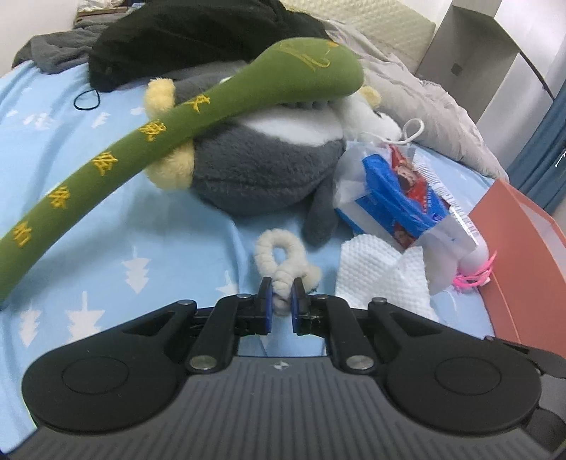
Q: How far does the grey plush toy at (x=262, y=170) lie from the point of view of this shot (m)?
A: 0.188 m
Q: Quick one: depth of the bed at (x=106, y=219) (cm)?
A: 18.6 cm
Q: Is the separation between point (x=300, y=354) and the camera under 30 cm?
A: yes
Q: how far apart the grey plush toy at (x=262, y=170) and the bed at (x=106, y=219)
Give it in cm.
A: 13.7 cm
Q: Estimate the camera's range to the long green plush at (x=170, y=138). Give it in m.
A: 0.154 m
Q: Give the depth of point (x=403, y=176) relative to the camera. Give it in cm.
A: 24.7 cm
